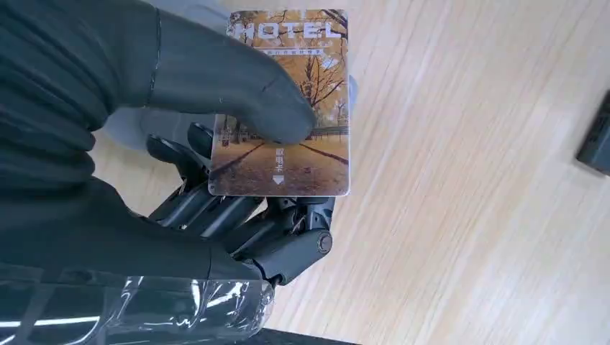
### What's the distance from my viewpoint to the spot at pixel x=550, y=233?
It's 27.7 cm away.

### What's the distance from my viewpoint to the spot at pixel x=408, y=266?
It's 24.2 cm away.

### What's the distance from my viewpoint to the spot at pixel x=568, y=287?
It's 29.5 cm away.

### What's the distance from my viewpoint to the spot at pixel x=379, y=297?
It's 24.0 cm away.

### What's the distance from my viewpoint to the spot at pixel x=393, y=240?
It's 23.4 cm away.

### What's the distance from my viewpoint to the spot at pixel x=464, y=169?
It's 24.0 cm away.

